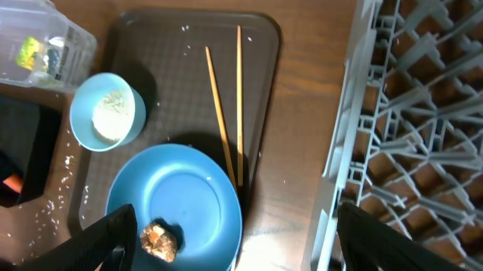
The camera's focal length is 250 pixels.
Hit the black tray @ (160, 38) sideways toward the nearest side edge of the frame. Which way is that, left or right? left
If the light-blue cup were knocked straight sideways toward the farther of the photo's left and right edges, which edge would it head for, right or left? right
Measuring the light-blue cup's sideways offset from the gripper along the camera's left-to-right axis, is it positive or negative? negative
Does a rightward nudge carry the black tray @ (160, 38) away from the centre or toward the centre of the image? toward the centre
